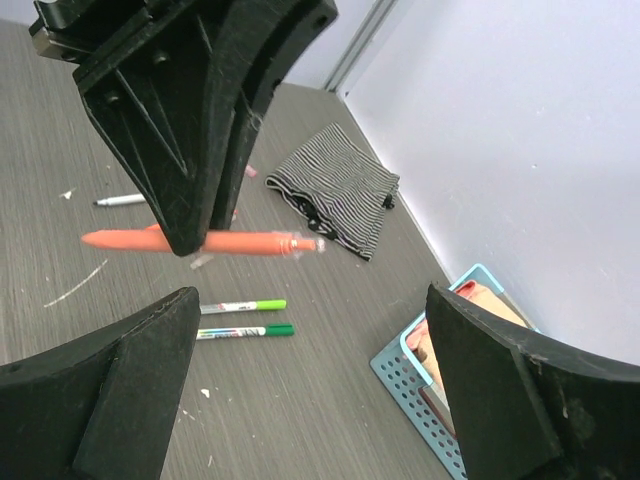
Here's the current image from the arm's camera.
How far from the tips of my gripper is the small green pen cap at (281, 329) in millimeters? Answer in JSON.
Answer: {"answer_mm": 352}
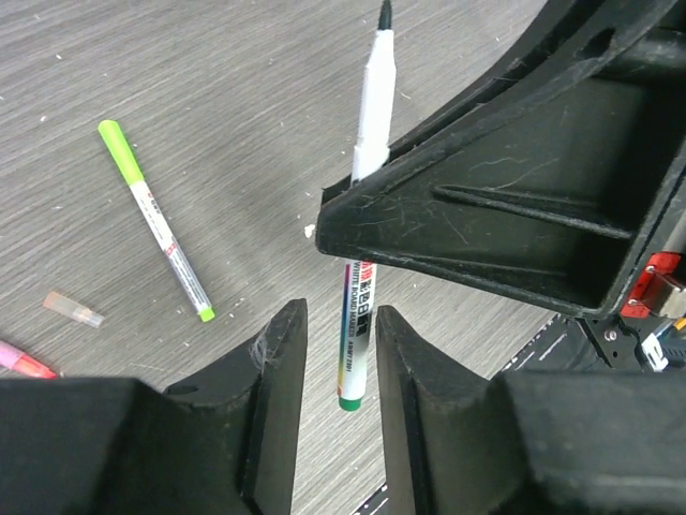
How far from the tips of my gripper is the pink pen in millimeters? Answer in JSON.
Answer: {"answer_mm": 212}
